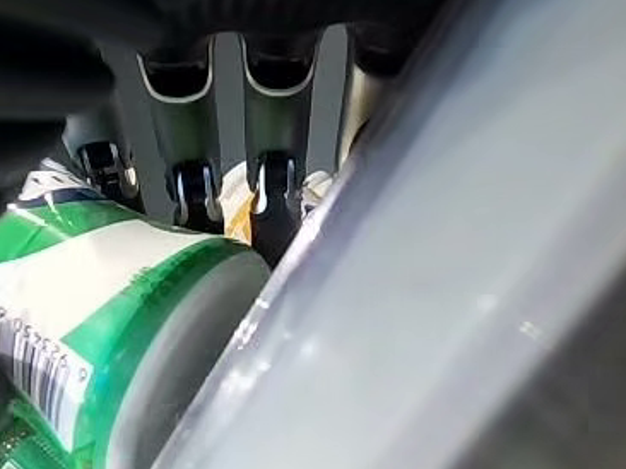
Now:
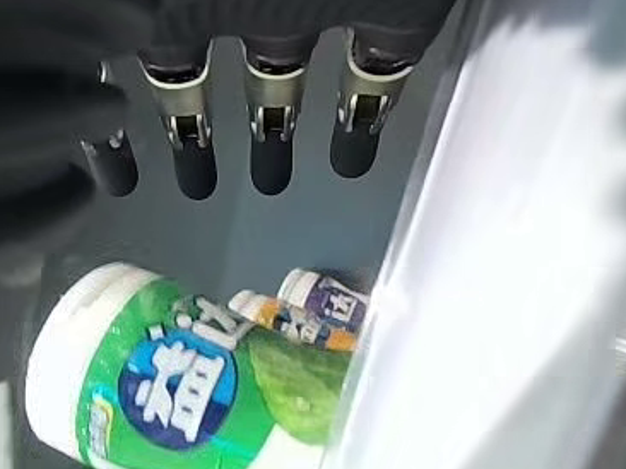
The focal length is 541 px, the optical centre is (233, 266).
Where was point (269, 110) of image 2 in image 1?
on the gripper
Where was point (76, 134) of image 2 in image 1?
on the gripper
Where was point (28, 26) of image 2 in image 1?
on the gripper
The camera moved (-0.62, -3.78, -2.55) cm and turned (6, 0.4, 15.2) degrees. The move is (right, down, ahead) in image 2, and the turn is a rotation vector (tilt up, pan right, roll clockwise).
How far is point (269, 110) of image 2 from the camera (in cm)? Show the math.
Same point in image 1: it moves with the camera, so can't triangulate
Depth by eye ≈ 14.1 cm
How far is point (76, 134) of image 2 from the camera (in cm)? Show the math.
Same point in image 1: it moves with the camera, so can't triangulate
Depth by eye ≈ 6.2 cm
